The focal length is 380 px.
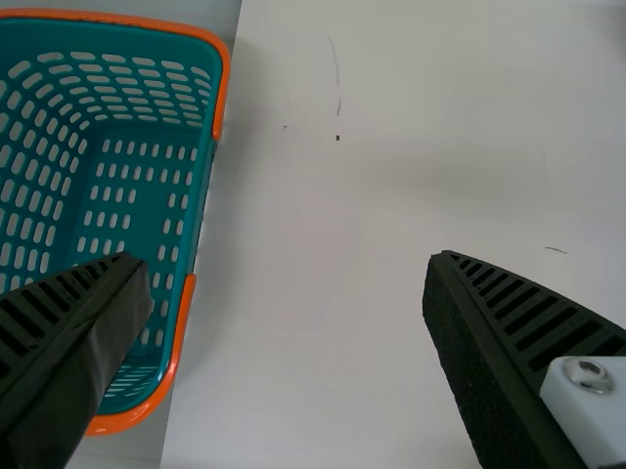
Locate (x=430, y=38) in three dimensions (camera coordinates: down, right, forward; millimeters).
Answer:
(-227, 140, 452)

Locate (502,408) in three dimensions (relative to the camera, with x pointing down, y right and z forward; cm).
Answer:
(3.2, 3.4, 6.7)

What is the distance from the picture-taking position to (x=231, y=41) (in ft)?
1.45

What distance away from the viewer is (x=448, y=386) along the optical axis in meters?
0.36

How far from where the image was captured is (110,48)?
41.2 centimetres

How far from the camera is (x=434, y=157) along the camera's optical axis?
0.41 metres

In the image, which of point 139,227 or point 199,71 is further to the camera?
point 139,227

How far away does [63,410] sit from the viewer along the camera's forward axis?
0.07 metres

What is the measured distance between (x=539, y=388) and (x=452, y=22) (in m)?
0.50

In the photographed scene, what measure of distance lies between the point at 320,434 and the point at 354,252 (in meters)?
0.17

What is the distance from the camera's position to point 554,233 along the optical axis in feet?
1.32

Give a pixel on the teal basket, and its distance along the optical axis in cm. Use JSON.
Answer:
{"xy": [201, 194], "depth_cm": 33.4}

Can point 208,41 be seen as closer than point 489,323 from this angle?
No

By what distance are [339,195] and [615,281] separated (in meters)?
0.30

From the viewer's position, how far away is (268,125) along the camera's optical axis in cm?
41.5

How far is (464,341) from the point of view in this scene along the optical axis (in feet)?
0.27

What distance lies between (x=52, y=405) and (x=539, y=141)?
48.7 centimetres

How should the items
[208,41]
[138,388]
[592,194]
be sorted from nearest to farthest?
[138,388]
[208,41]
[592,194]
